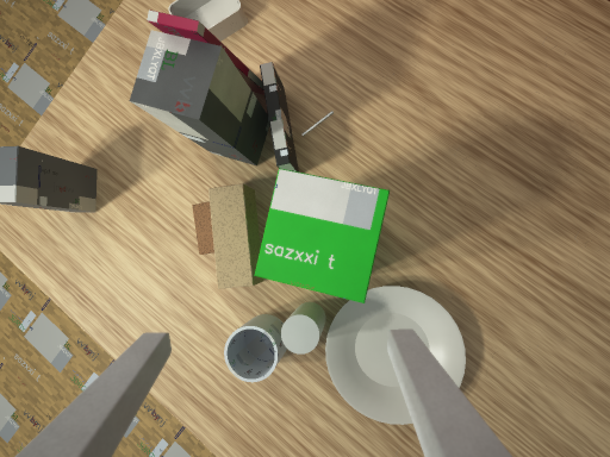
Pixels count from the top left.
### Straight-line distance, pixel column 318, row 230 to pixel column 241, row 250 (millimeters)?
166

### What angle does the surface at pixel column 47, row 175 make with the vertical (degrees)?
0

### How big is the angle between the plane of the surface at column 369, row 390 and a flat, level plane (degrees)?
30

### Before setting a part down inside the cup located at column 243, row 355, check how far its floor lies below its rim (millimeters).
57

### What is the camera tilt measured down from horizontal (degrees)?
81

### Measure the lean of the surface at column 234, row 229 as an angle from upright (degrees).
90

